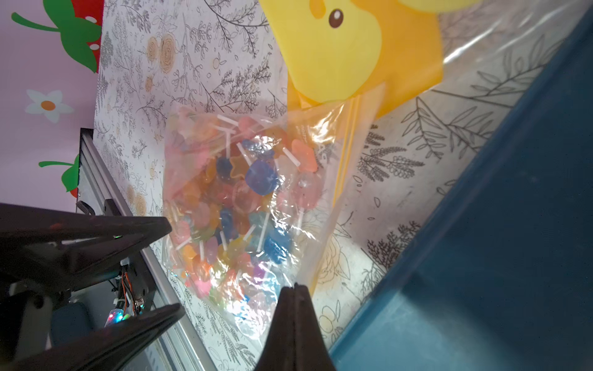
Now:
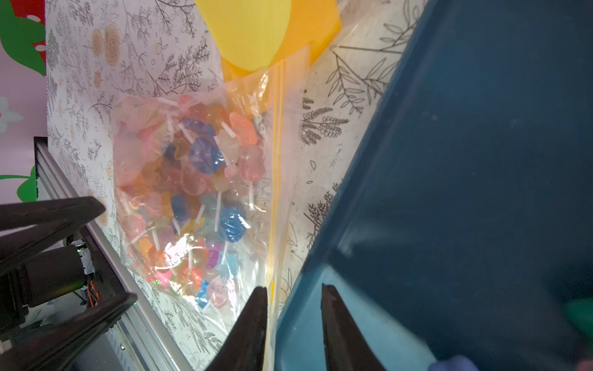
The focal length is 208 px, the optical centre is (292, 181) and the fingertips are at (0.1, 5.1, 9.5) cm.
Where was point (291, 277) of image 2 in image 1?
[340, 309]
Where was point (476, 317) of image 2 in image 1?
out of view
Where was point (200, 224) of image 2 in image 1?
[247, 241]
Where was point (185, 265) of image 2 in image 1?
[228, 278]
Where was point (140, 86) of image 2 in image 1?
[193, 96]
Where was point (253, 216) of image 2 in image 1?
[302, 241]
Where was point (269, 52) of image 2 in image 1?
[347, 90]
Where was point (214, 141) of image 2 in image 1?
[273, 165]
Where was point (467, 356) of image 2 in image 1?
out of view
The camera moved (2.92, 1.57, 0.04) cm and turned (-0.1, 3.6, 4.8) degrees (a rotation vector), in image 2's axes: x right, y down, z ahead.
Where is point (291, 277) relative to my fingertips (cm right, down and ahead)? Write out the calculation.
Same point in image 1: (340, 309)
Lens distortion: small
Without the rotation = (340, 309) rotated by (0.1, -3.6, -4.8) degrees = (337, 303)
Disparity in x = 337 - 291 = 46 px
Pixels from centre = 337 - 292 = 45 px
Depth = (focal length × move right - pixels from centre × move ahead) / disparity = (208 × 2.92 - 45 × 0.04) / 46 = (607.36 - 1.8) / 46 = 605.56 / 46 = 13.2 cm
Right of the camera ≈ -0.1 cm
Down from the camera ≈ 5.7 cm
Offset = (right, down, depth) - fingertips = (-0.1, 5.7, 13.2) - (0.1, 5.1, 9.5) = (-0.2, 0.6, 3.7) cm
Is that point where the fingertips would close? no
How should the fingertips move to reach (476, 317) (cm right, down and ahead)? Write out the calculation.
Same point in image 1: out of view, so can't triangulate
Depth by eye ≈ 8.5 cm
Right of the camera ≈ 7.5 cm
Down from the camera ≈ 5.2 cm
Offset = (right, down, depth) - fingertips = (7.5, 5.2, 8.5) - (0.1, 5.1, 9.5) = (7.4, 0.1, -1.0) cm
Is that point where the fingertips would close? no
